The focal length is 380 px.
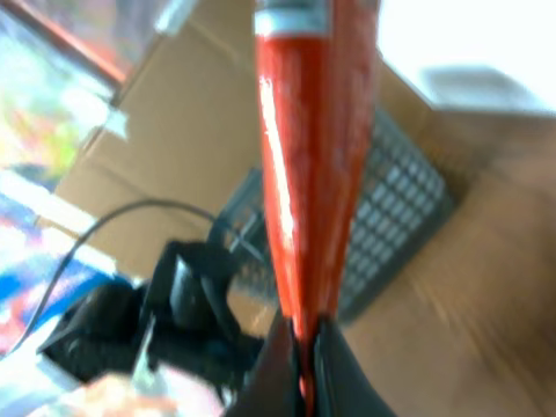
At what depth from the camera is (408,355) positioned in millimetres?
540

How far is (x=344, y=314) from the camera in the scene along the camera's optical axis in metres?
0.676

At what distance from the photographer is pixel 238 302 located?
41.13 inches

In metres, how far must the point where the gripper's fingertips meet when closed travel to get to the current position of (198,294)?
0.239

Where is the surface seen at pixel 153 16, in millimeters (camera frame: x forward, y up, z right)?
(832, 420, -271)

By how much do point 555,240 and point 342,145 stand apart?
491 millimetres

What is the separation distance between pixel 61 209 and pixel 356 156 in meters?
1.014

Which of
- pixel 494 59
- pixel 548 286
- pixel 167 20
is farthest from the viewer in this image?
pixel 167 20

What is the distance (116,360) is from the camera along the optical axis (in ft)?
1.066

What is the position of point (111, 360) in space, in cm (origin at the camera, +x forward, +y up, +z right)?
(32.4, -12.9, -14.0)

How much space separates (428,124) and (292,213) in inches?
36.10

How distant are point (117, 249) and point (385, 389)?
736 millimetres

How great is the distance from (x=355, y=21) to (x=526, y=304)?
475mm

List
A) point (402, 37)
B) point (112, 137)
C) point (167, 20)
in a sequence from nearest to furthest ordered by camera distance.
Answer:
point (402, 37) → point (167, 20) → point (112, 137)

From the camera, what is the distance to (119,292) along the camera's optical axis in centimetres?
36.9

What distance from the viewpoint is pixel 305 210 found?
8.6 centimetres

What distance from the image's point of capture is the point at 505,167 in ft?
1.945

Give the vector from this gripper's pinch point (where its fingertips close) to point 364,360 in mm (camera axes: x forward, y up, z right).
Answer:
(517, -217, 138)

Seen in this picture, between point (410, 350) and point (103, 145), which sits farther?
point (103, 145)

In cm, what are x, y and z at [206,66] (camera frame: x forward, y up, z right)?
(86.8, 32.5, -16.2)

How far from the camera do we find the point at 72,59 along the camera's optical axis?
847mm

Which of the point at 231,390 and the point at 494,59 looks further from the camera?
the point at 494,59

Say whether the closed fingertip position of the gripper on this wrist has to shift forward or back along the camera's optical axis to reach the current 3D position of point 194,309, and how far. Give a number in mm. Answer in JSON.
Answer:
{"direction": "forward", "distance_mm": 231}

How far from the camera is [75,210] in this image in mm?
947

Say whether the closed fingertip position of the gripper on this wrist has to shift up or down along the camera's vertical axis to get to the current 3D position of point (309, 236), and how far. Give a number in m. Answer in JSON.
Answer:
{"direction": "up", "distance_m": 0.028}
